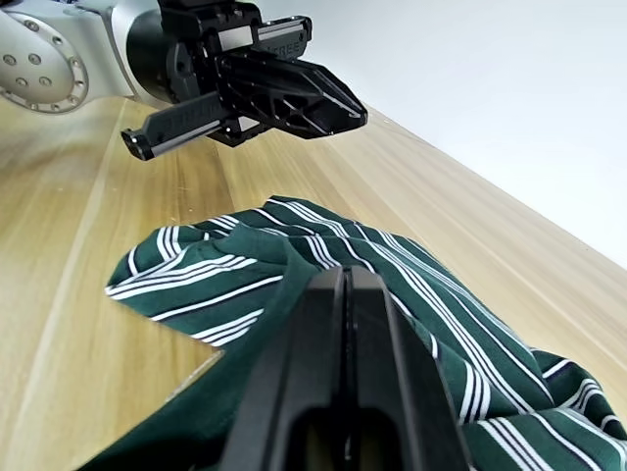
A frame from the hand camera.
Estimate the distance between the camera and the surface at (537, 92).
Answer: 19.1 inches
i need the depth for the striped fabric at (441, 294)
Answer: 7.9 inches
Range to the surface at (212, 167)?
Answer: 11.9 inches
